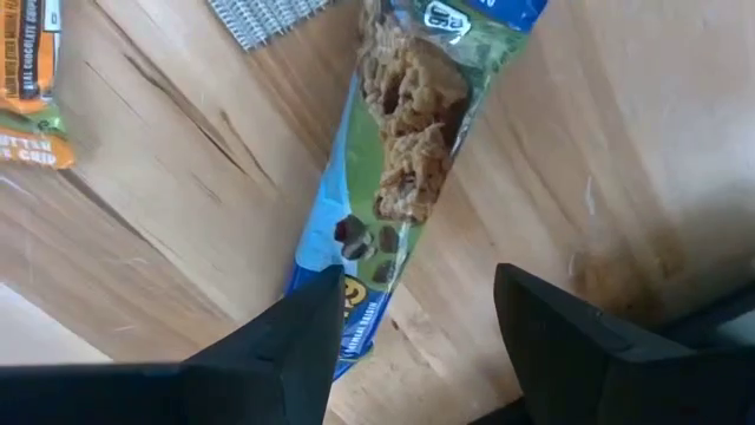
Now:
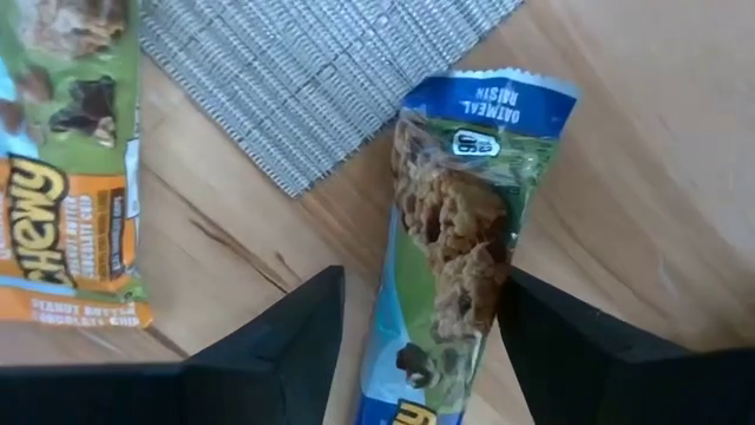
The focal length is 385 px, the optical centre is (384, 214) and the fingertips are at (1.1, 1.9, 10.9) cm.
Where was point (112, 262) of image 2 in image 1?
[23, 79]
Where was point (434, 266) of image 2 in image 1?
[386, 140]
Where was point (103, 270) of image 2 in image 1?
[11, 85]
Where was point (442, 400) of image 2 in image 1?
[373, 276]
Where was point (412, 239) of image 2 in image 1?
[368, 108]
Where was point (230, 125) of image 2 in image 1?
out of view
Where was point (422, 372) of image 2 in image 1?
[358, 244]
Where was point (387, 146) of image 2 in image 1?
[355, 11]
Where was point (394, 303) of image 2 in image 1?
[340, 174]
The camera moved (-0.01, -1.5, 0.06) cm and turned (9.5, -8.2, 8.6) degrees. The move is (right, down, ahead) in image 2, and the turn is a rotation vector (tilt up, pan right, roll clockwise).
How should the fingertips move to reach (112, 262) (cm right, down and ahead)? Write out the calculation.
In image 1: (23, 79)
Lens distortion: small
Without the rotation = (23, 79) rotated by (-9.5, 8.2, -8.6) degrees = (114, 201)
Shift in y = 201 - 262 = -61 px
Pixels from centre = 201 - 214 = -13 px
Depth = (focal length · move down - pixels from centre · move ahead) / shift = (385 · (-1.5) - (-13) · 0.06) / (-61) = (-577.5 - (-0.78)) / (-61) = -576.72 / (-61) = 9.5 cm
Right of the camera = (x - centre x) · depth / focal length = (112 - 384) · 9.5 / 385 = -6.7 cm
Down from the camera = (y - centre y) · depth / focal length = (262 - 214) · 9.5 / 385 = 1.2 cm
Offset = (right, down, depth) - fingertips = (-6.7, 1.2, 9.5) - (1.1, 1.9, 10.9) = (-7.8, -0.7, -1.4) cm
If I closed now, would that point be between the fingertips? no
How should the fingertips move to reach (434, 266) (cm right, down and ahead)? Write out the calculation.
In image 1: (386, 140)
Lens distortion: small
Without the rotation = (386, 140) rotated by (-9.5, 8.2, -8.6) degrees = (435, 201)
Shift in y = 201 - 266 = -65 px
Pixels from centre = 201 - 214 = -13 px
Depth = (focal length · move down - pixels from centre · move ahead) / shift = (385 · (-1.5) - (-13) · 0.06) / (-65) = (-577.5 - (-0.78)) / (-65) = -576.72 / (-65) = 8.9 cm
Right of the camera = (x - centre x) · depth / focal length = (434 - 384) · 8.9 / 385 = 1.2 cm
Down from the camera = (y - centre y) · depth / focal length = (266 - 214) · 8.9 / 385 = 1.2 cm
Offset = (right, down, depth) - fingertips = (1.2, 1.2, 8.9) - (1.1, 1.9, 10.9) = (0.1, -0.7, -2.0) cm
If I closed now, would that point be between the fingertips? maybe
